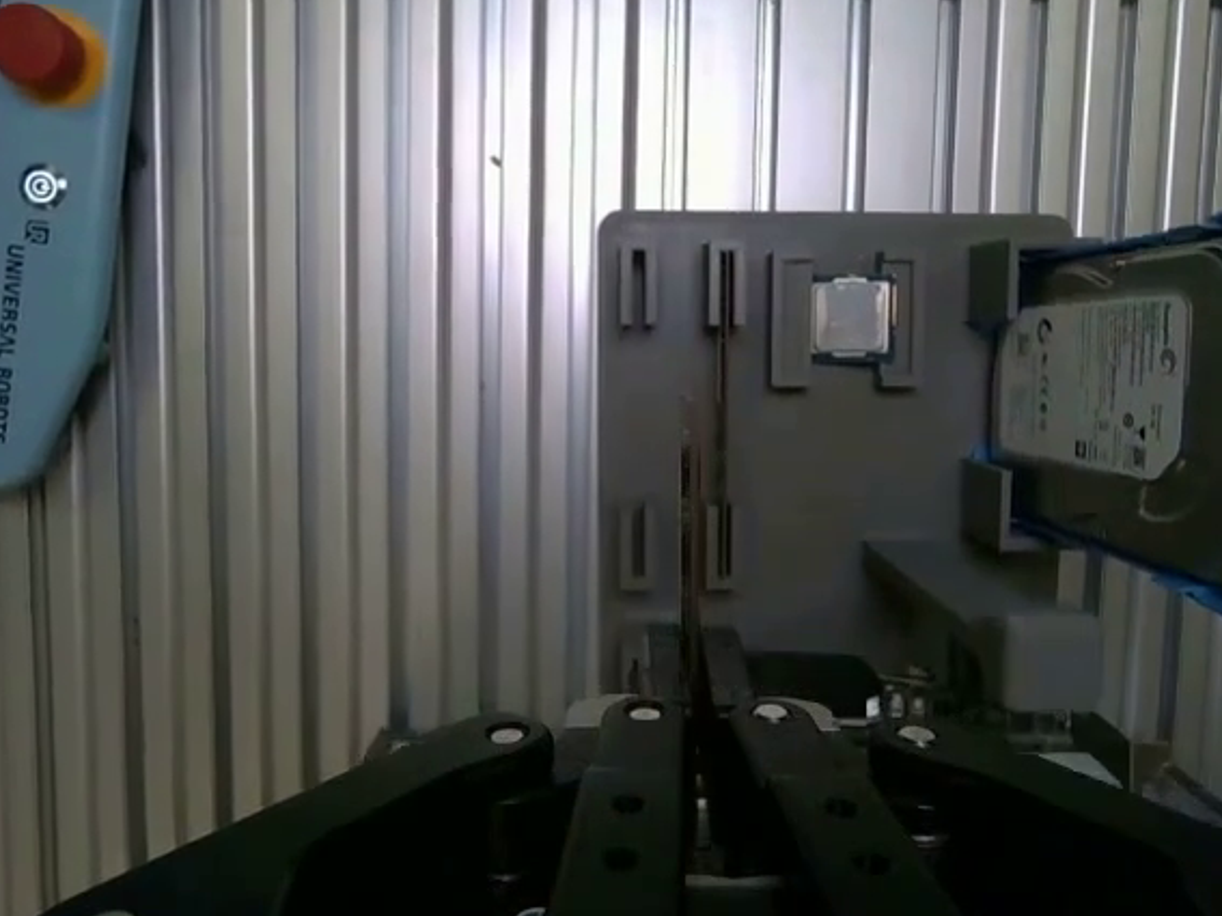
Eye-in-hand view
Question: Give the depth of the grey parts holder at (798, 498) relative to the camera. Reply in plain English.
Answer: The picture puts the grey parts holder at (798, 498) at a depth of 14.6 in.

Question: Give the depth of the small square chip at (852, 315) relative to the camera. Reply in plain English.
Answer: The picture puts the small square chip at (852, 315) at a depth of 14.1 in.

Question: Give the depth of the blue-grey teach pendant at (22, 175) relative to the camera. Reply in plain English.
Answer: The picture puts the blue-grey teach pendant at (22, 175) at a depth of 12.9 in.

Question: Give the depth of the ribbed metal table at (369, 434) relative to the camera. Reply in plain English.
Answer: The picture puts the ribbed metal table at (369, 434) at a depth of 14.7 in.

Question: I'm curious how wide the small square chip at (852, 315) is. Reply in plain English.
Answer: A gripper closing on the small square chip at (852, 315) needs an opening of about 1.4 in.

